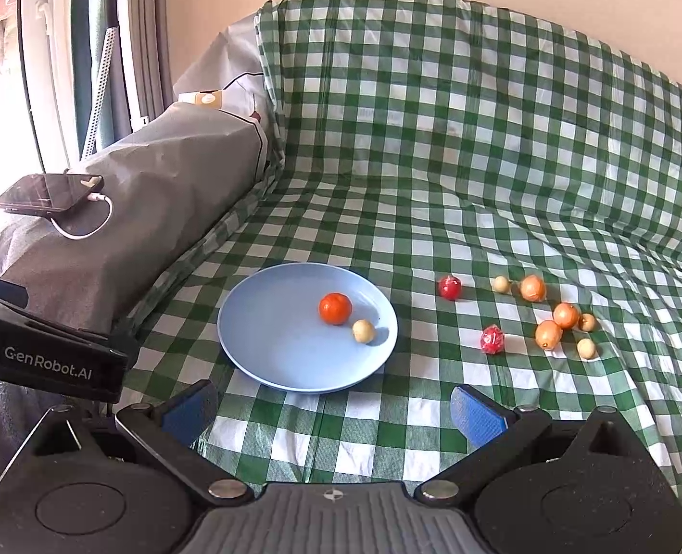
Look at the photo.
closest to cam between pixel (367, 356) and pixel (122, 60)?
pixel (367, 356)
Which of pixel (59, 423) and pixel (56, 174) is at the greater distance from the camera?
pixel (56, 174)
Who is nearer to the camera, pixel (156, 336) or pixel (243, 181)?
pixel (156, 336)
Depth reading at pixel (465, 155)?
approximately 26.4in
Find the distance between pixel (367, 356) and pixel (465, 155).
approximately 19.6in
